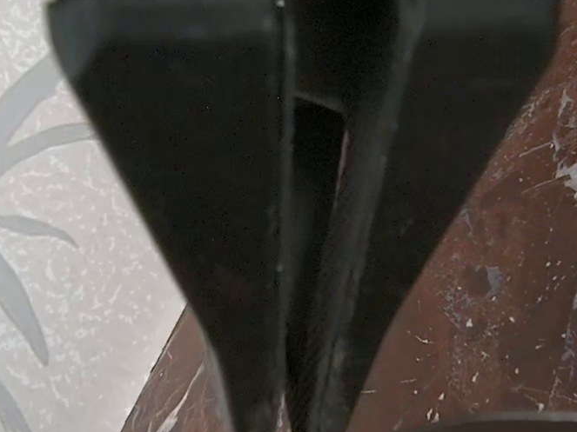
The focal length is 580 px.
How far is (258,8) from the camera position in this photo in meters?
0.052

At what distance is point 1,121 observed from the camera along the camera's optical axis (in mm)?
618

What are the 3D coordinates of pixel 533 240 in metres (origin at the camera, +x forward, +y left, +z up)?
(0.293, -0.123, -0.011)

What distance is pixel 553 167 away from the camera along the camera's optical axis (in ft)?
1.018

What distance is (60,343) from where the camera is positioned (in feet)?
2.006

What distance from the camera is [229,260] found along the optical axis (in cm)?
6.7

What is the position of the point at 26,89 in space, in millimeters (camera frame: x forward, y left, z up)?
(636, 283, 128)

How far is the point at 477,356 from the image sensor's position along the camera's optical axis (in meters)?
0.281

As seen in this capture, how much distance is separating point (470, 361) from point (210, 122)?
0.257m

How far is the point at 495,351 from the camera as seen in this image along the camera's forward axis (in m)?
0.273

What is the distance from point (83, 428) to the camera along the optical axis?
1.994 feet

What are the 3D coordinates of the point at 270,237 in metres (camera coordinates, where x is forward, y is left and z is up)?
(0.066, 0.002, -0.002)

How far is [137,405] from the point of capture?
23.12 inches
